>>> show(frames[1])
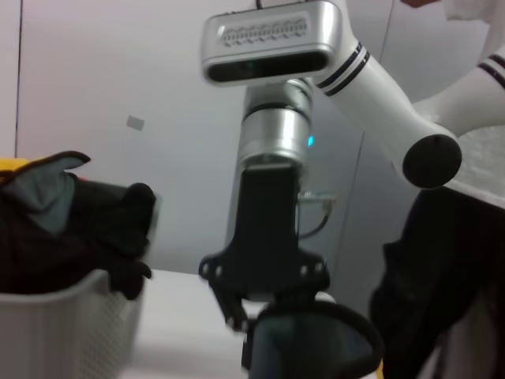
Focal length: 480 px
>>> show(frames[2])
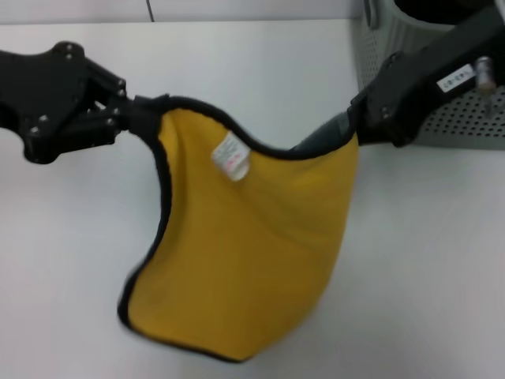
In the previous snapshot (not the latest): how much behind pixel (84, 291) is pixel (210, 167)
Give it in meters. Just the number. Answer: 0.520
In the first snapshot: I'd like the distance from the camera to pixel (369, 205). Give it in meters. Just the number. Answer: 1.535
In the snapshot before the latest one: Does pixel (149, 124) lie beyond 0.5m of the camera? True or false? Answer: true
